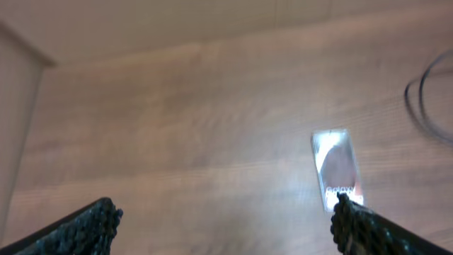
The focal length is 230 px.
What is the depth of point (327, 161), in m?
0.502
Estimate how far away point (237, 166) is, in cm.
52.6
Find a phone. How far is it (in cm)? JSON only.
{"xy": [335, 162], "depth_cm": 49.8}
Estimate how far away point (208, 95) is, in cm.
60.4
